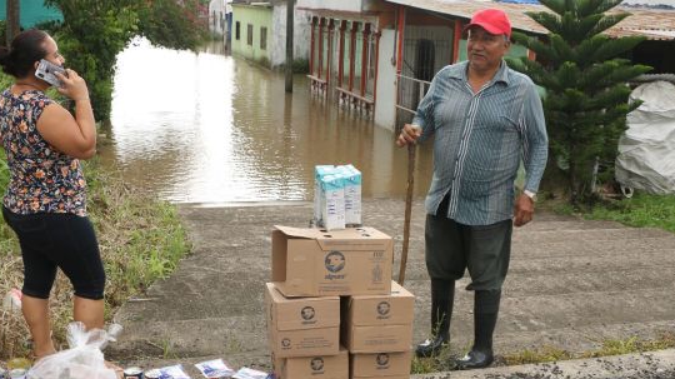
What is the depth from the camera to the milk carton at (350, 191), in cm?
367.4
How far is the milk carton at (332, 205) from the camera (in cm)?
361.5
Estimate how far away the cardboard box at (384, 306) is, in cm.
353.7
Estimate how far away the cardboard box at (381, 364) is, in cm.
360.0
